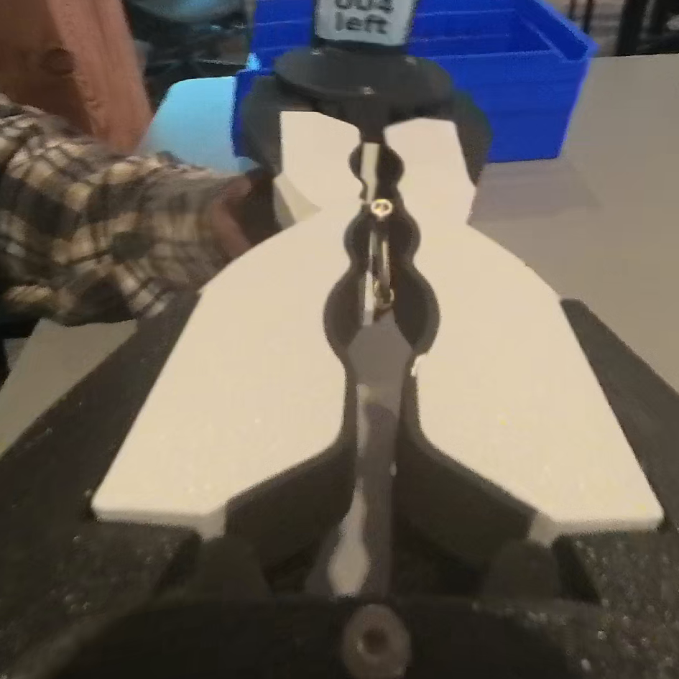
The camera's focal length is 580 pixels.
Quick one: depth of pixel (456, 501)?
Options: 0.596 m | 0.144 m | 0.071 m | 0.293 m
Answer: 0.071 m
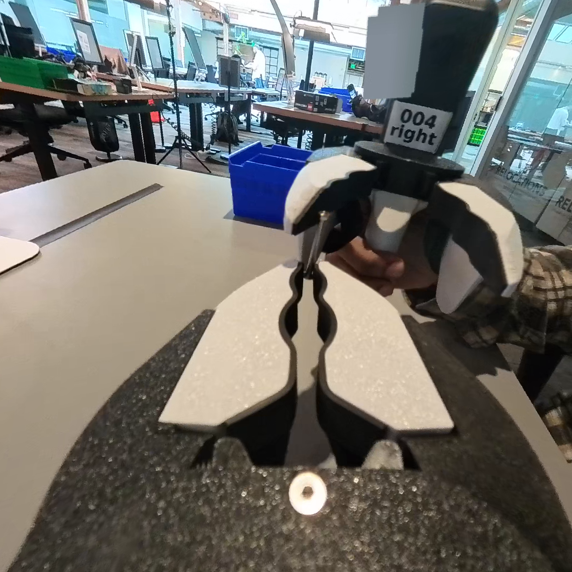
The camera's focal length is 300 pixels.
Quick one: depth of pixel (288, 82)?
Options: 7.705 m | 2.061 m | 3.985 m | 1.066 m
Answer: 2.061 m
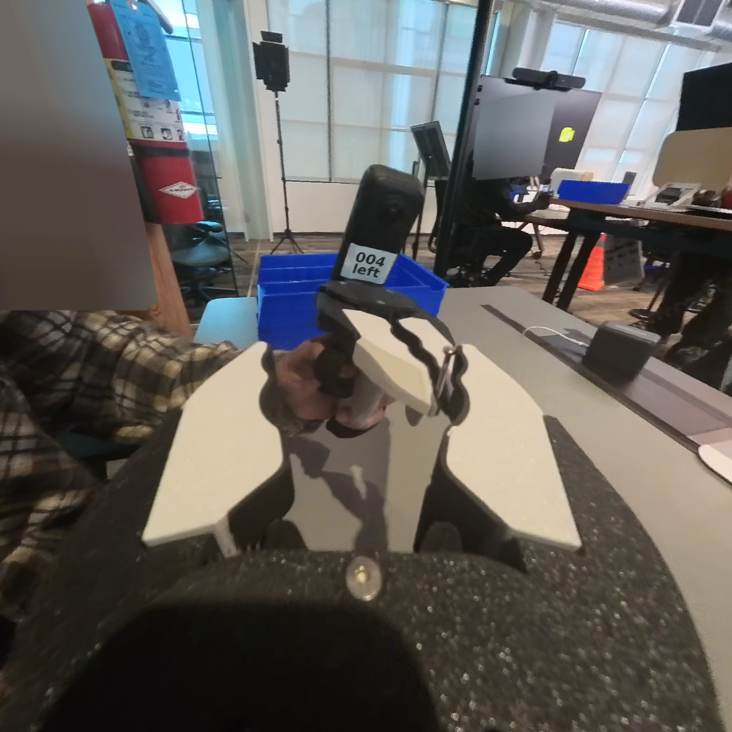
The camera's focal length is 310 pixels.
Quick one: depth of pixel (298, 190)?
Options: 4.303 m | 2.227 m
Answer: 4.303 m
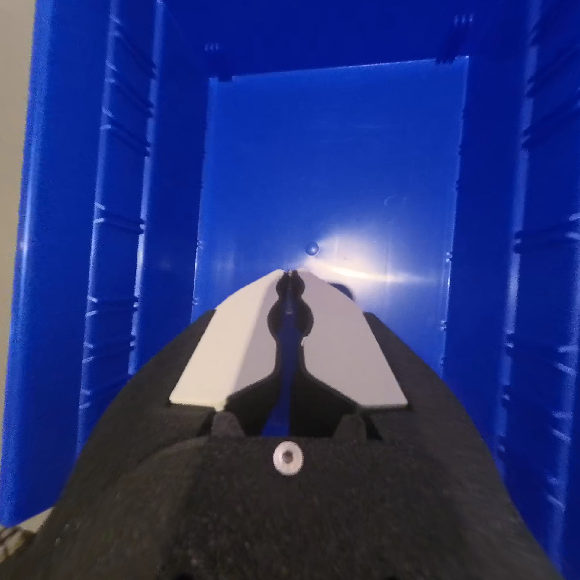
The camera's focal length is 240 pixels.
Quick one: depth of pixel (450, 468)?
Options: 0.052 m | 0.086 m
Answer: 0.052 m
